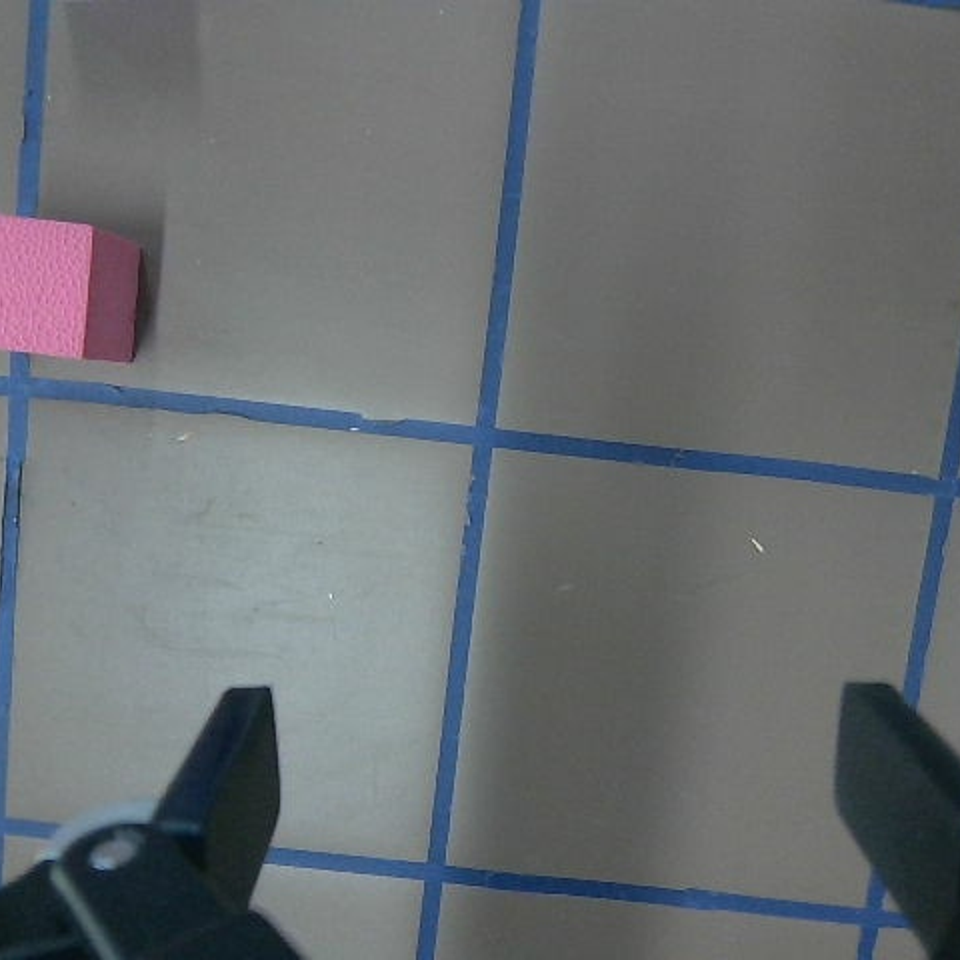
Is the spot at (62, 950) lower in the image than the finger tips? Yes.
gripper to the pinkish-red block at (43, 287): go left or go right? Left.
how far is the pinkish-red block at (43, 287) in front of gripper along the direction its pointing 259 mm.
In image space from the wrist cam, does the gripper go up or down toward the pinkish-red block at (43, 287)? Up.
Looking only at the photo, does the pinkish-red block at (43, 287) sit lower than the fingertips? No.
